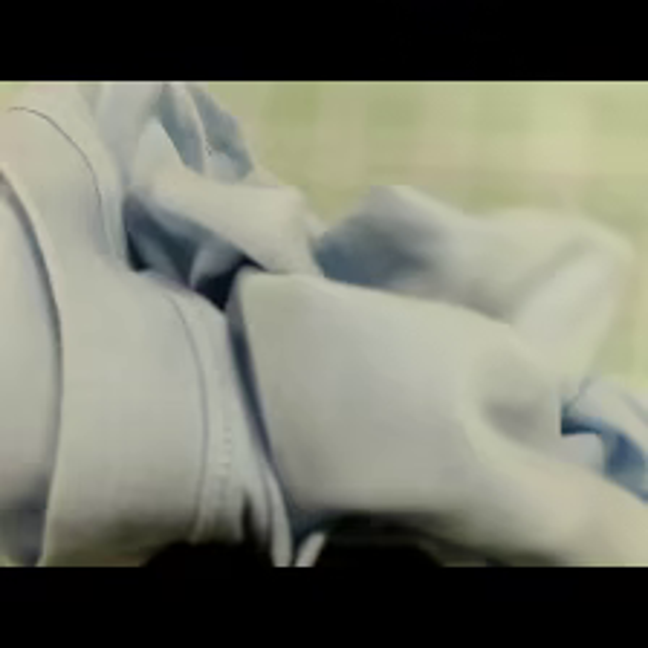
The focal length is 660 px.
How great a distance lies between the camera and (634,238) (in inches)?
17.49

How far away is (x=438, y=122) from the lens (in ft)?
1.594

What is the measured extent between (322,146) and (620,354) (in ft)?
0.848

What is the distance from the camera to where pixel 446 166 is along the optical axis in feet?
1.578

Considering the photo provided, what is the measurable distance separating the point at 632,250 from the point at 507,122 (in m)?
0.124

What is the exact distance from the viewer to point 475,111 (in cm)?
48.0

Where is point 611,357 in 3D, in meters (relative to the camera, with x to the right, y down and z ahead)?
(0.217, -0.002, 0.437)

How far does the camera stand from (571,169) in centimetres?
45.9

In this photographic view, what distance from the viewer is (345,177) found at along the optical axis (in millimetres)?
500

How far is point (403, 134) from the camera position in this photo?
491mm

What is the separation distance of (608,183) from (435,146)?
12.0 cm

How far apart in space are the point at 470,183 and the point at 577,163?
0.234 ft

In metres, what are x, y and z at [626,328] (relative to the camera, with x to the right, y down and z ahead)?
(0.227, -0.021, 0.438)

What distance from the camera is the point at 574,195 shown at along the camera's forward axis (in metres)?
0.457

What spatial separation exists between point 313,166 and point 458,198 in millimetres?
111

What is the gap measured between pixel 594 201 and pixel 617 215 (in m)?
0.018

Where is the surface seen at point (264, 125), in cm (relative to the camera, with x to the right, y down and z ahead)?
(-1.3, -18.3, 51.9)

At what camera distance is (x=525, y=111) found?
47.1 cm
